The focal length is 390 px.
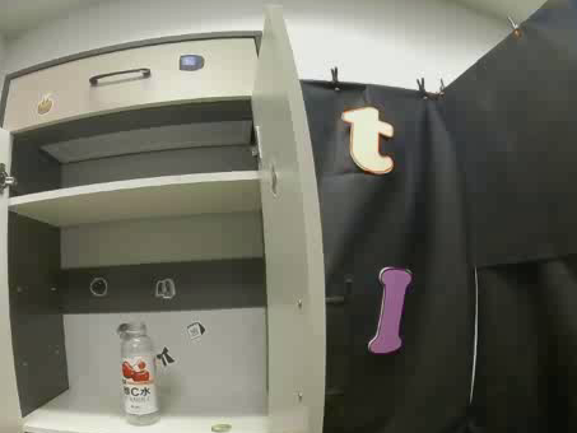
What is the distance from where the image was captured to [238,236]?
809 millimetres

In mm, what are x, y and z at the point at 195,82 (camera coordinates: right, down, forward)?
(-138, -276, 620)

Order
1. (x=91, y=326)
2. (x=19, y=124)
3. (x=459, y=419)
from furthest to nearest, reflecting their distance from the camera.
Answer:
(x=459, y=419) > (x=91, y=326) > (x=19, y=124)

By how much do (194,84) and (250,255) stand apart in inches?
16.18

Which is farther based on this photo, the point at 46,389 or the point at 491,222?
the point at 491,222

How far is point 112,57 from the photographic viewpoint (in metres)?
0.627

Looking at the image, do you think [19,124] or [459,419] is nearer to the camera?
[19,124]

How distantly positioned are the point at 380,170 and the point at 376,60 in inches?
21.14

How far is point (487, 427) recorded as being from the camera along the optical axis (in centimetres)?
93.8

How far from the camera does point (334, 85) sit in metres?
1.238

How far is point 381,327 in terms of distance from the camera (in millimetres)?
1074

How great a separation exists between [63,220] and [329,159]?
0.774 metres

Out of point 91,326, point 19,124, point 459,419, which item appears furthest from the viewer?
point 459,419

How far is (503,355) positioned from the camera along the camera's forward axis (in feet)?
3.212

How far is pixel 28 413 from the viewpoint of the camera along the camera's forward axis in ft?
1.628

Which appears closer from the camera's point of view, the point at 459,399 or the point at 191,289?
the point at 191,289

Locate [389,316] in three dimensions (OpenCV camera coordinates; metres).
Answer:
(0.310, 0.311, 1.084)

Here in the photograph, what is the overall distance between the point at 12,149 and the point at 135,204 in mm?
279

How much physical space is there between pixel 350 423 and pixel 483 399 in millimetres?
481

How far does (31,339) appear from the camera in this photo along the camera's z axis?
1.878 feet

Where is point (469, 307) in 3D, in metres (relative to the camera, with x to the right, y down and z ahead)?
(0.613, 0.276, 1.118)

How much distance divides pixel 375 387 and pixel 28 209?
3.450 feet

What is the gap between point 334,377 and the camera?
1021 mm
